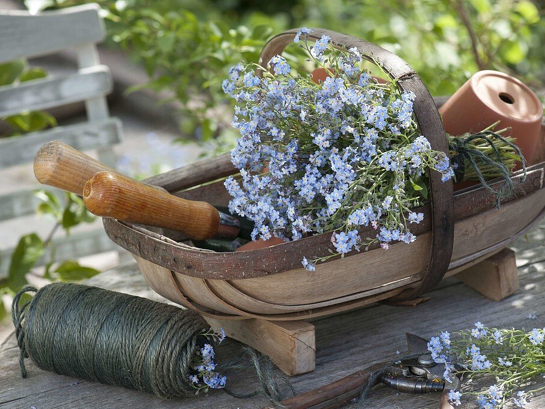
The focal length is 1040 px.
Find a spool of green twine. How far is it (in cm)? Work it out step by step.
Location: (108, 338)
Edge pixels: (12, 317), (193, 356)
Size in pixels = √((193 − 12)² + (356 − 317)²) = 185 px
True size ≈ 15.3 cm
Depth = focal length × true size / size in pixels = 1040 × 15.3 / 185 = 86.0 cm
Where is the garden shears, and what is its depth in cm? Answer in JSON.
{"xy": [355, 383], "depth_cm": 83.7}
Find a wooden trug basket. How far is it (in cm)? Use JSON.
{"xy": [353, 275], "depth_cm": 87.0}
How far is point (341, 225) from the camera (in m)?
0.828
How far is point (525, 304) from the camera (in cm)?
97.2
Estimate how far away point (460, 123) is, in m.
0.949
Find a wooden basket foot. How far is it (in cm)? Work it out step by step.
Location: (276, 340)
Edge pixels: (206, 317), (314, 354)
Size in pixels = √((314 − 206)² + (354 − 317)²) = 114 px
True size ≈ 9.9 cm
Depth = focal length × true size / size in pixels = 1040 × 9.9 / 114 = 90.3 cm
